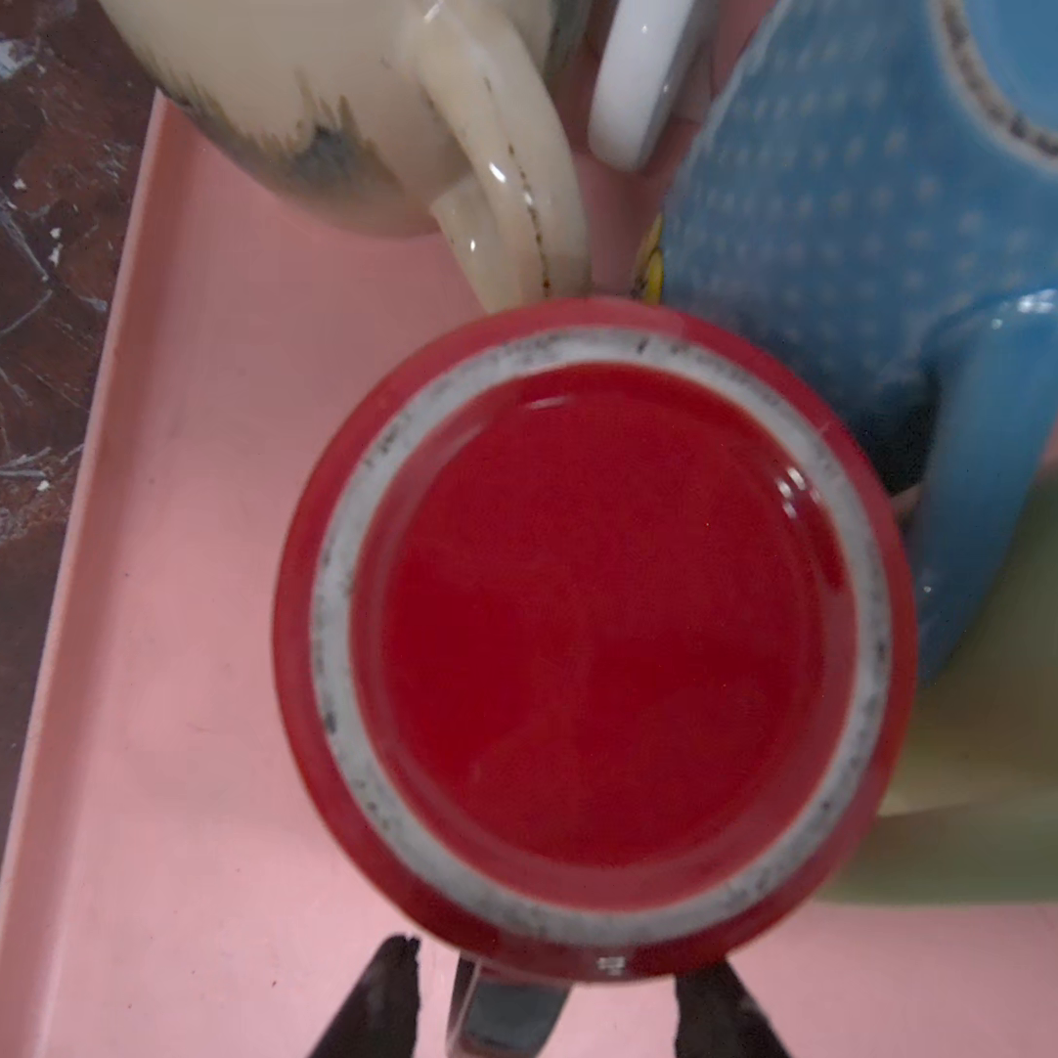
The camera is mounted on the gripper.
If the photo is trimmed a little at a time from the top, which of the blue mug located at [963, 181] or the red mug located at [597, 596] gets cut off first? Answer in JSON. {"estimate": "the blue mug"}
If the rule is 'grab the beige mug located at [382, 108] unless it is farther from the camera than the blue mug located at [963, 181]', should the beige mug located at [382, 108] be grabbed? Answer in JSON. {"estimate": "no"}
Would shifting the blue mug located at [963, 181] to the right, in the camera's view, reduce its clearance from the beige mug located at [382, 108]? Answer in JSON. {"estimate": "no"}
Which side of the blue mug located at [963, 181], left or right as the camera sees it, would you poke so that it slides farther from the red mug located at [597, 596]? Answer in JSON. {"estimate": "left"}
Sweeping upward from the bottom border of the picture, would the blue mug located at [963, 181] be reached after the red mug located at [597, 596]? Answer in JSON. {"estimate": "yes"}
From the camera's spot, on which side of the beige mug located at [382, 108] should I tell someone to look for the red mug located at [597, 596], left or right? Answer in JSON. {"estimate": "right"}
